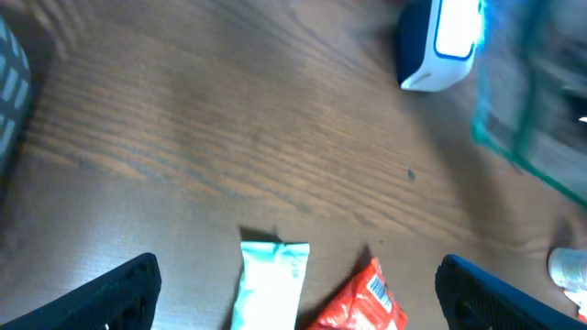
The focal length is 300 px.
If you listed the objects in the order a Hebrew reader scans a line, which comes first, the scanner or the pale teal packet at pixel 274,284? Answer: the scanner
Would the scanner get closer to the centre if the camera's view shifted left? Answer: no
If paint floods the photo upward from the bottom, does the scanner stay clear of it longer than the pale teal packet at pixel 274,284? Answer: yes
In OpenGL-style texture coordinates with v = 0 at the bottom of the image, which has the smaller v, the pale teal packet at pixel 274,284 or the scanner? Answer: the pale teal packet
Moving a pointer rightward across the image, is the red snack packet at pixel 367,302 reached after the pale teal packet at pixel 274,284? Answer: yes
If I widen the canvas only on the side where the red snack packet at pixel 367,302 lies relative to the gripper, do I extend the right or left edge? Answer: right
